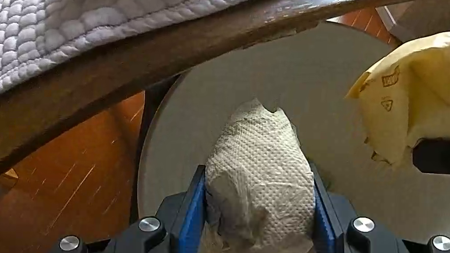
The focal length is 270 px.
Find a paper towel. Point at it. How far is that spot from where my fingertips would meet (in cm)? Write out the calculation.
Where the fingertips would meet: at (253, 179), depth ≈ 13.1 cm
Paper towel: at (257, 171), depth ≈ 9.3 cm
Forward = object depth - fingertip depth = 9.3 - 13.1 = -3.8 cm
Right of the fingertips ≈ 0.2 cm
Down from the fingertips ≈ -1.3 cm
Total distance = √(forward² + right² + down²) = √((-3.8)² + 0.2² + (-1.3)²) = 4.0 cm
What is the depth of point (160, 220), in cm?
7.6
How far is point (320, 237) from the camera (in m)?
0.079
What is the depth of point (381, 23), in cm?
127.7
